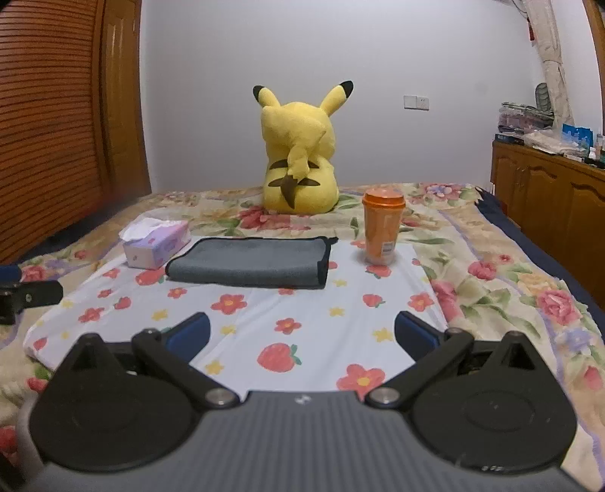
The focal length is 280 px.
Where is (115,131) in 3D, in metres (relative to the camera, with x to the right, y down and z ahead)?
(-1.292, -0.800, 1.463)

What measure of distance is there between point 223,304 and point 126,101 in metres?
1.944

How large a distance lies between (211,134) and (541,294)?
1.967 metres

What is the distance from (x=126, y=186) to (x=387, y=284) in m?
1.920

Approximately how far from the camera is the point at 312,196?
81.6cm

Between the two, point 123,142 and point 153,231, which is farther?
point 123,142

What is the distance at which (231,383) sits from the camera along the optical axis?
279 millimetres

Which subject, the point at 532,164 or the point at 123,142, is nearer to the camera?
the point at 532,164

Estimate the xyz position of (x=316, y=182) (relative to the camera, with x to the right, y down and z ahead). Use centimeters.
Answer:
(3.5, -19.8, 82.1)

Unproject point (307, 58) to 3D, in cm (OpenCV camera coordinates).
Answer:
(1.4, -121.1, 148.1)

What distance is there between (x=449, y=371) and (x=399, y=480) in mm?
46

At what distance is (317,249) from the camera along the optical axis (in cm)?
57.0

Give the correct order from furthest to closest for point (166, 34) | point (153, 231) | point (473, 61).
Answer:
point (166, 34) > point (473, 61) > point (153, 231)

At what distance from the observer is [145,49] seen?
4.839ft

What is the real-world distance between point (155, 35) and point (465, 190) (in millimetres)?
2292

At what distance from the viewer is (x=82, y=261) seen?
1.860 ft

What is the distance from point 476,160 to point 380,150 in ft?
2.311

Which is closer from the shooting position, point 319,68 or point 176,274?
point 176,274

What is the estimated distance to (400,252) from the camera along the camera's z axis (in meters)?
0.572

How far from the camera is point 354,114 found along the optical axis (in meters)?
1.618

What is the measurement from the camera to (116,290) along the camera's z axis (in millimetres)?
445

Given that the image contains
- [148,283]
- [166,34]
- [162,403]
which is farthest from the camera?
[166,34]

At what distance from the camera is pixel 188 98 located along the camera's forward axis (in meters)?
1.651
